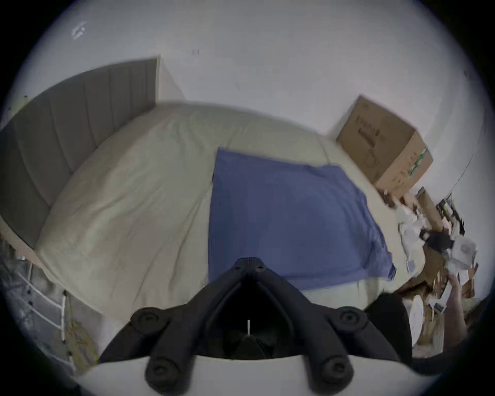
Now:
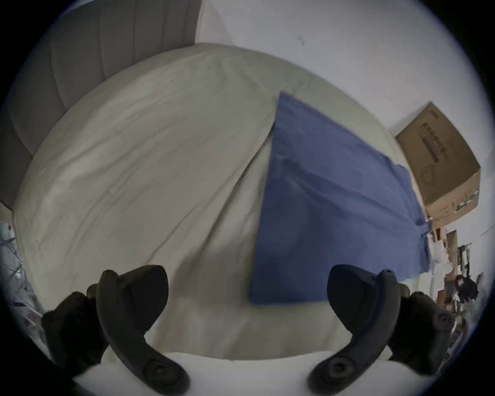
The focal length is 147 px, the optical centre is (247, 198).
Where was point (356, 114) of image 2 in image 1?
[283, 139]
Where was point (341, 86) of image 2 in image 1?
[276, 114]
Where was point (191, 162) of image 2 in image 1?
[179, 201]
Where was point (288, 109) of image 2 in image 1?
[223, 160]
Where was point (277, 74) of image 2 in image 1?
[218, 129]
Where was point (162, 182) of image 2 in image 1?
[169, 211]
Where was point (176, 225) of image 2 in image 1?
[179, 225]
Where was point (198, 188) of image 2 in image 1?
[185, 210]
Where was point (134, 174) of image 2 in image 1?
[155, 210]
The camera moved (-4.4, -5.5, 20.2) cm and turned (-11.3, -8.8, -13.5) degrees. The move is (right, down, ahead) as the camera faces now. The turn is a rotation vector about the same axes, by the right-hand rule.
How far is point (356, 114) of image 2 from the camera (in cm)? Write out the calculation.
In image 1: (283, 139)
Lens distortion: too large to triangulate
Depth by eye ≈ 40.0 cm
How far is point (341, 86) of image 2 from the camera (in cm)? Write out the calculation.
In image 1: (276, 114)
Lens distortion: too large to triangulate
Depth by eye ≈ 57.9 cm
